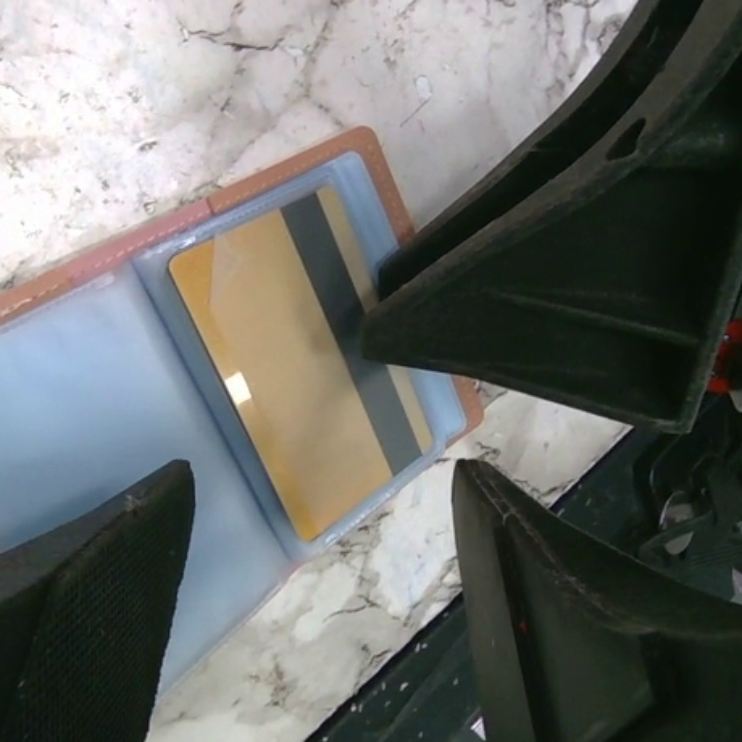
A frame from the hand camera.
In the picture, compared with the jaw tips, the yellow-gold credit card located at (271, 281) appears higher.
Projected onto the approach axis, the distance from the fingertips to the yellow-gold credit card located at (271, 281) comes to 0.06 m.
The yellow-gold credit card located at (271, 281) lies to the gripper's left.
